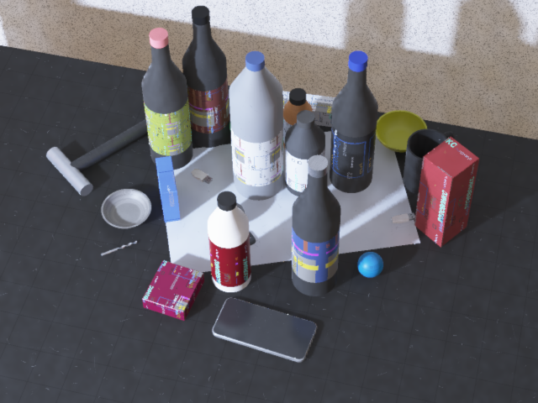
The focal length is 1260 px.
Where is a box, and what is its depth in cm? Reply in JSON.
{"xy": [167, 189], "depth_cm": 212.3}
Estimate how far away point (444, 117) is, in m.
2.731
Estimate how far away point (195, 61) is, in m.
2.128
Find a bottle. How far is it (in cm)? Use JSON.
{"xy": [315, 233], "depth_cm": 194.9}
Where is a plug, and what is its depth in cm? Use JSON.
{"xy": [201, 175], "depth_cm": 223.7}
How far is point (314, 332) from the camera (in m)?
2.035
